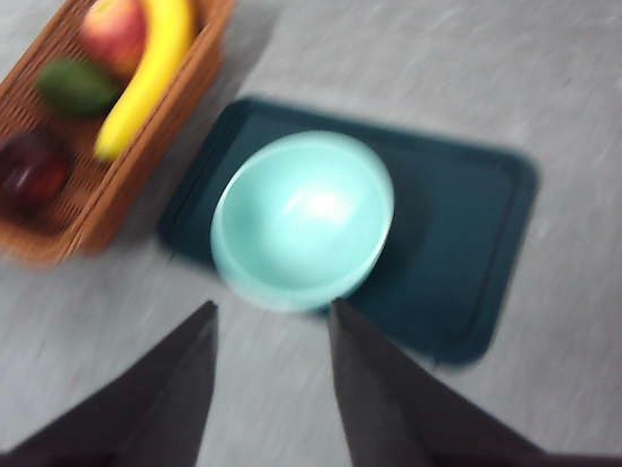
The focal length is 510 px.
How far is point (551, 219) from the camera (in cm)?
35.0
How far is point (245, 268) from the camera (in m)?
0.35
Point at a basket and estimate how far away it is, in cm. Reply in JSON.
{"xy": [80, 222], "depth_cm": 37.7}
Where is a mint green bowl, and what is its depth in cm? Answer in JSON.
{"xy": [303, 218], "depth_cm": 39.7}
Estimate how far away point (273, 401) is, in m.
0.34
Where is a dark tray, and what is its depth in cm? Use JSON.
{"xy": [433, 292], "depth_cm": 34.4}
